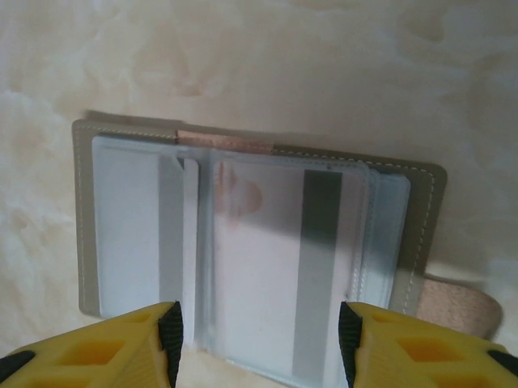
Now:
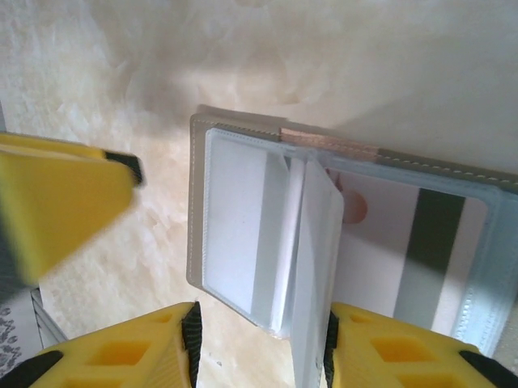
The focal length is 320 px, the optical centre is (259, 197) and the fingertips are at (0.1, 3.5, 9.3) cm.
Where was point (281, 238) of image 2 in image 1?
[184, 242]
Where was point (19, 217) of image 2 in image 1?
out of view
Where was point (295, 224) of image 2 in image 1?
[197, 224]
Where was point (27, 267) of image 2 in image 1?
out of view
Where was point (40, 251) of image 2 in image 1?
out of view
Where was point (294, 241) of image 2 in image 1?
[198, 243]
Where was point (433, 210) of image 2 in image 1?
[318, 189]
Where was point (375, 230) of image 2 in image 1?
[271, 216]
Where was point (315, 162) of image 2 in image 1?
[211, 160]
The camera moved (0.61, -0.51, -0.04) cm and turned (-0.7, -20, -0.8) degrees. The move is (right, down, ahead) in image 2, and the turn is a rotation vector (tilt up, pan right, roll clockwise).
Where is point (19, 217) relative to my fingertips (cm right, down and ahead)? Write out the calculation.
In image 1: out of view, so can't triangulate
Depth by eye ≈ 7.5 cm
Right of the camera = (x − centre x) × depth / focal length = (19 − 259) × 7.5 / 320 = -5.6 cm
Down from the camera = (y − centre y) × depth / focal length = (217 − 197) × 7.5 / 320 = 0.5 cm
From the fingertips = (right, down, depth) − fingertips = (-5.6, 0.5, 7.5) − (0.1, 3.5, 9.3) = (-5.7, -3.0, -1.8) cm
If I closed now, would that point be between the fingertips? no
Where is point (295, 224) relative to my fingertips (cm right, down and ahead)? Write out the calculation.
In image 1: (197, 224)
Lens distortion: small
With the camera's turn undone = (197, 224) rotated by (0.7, 20, 0.8) degrees = (310, 220)
Shift in x = 310 − 295 = 15 px
Pixels from centre = 310 − 259 = 51 px
Depth = (focal length × move right − pixels from centre × move ahead) / shift = (320 × 0.61 − 51 × (-0.04)) / 15 = (195.2 − (-2.04)) / 15 = 197.24 / 15 = 13.1 cm
Right of the camera = (x − centre x) × depth / focal length = (295 − 259) × 13.1 / 320 = 1.5 cm
Down from the camera = (y − centre y) × depth / focal length = (224 − 197) × 13.1 / 320 = 1.1 cm
From the fingertips = (right, down, depth) − fingertips = (1.5, 1.1, 13.1) − (0.1, 3.5, 9.3) = (1.4, -2.4, 3.8) cm
If I closed now, would that point be between the fingertips? no
